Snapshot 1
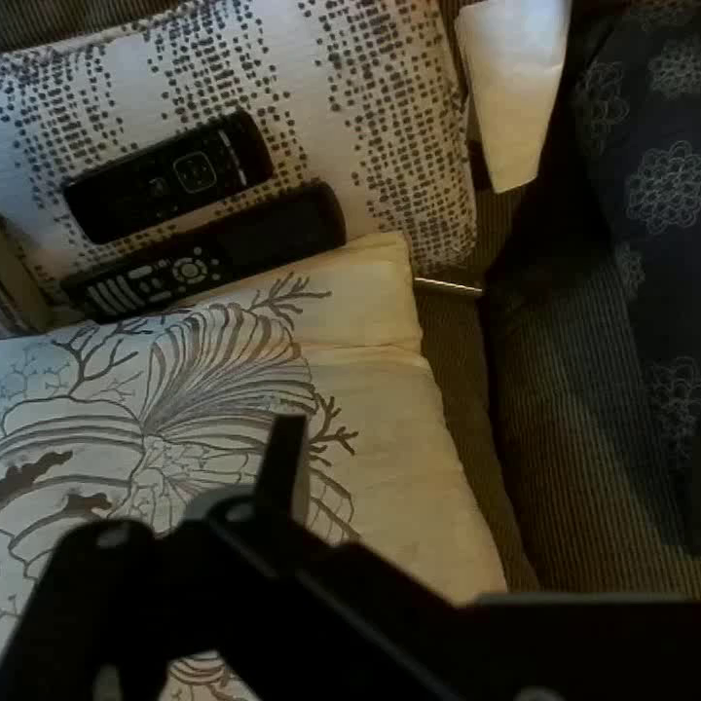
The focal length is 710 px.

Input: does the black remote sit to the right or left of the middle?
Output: Left.
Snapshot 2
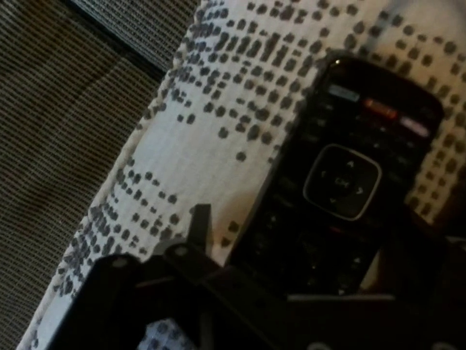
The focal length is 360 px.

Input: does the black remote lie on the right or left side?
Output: Right.
